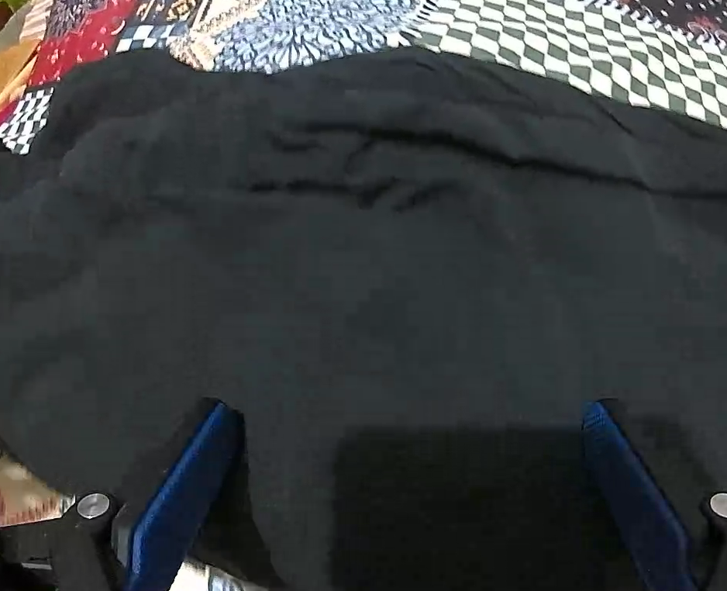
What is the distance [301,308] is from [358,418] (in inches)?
1.38

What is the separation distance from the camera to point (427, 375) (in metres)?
0.125

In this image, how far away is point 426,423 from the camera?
4.71 inches

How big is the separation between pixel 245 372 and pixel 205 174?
6.9 centimetres

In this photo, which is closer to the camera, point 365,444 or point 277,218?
point 365,444

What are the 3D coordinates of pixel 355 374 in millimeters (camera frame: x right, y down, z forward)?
(-2, 21, 126)

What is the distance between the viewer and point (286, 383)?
4.98 inches

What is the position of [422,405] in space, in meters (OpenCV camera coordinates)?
(0.015, 0.029, 0.122)

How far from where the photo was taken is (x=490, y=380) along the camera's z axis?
124 millimetres

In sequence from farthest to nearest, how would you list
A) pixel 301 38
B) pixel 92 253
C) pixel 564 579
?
pixel 301 38 → pixel 92 253 → pixel 564 579

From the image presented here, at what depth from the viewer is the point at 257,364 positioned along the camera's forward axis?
5.08 inches

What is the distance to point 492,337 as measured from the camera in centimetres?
12.9

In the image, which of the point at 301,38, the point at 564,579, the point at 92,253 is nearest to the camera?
the point at 564,579

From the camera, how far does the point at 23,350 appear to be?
0.132 m

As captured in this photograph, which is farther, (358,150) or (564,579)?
(358,150)

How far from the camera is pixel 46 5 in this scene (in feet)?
2.231

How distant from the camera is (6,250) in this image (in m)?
0.138

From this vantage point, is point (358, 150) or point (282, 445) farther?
point (358, 150)

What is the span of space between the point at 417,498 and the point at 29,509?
172mm

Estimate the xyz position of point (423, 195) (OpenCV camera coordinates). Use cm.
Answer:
(1.9, -3.2, 14.8)

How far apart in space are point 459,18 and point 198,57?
159 millimetres

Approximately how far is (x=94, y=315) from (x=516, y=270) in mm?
133

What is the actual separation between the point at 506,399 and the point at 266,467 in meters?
0.066
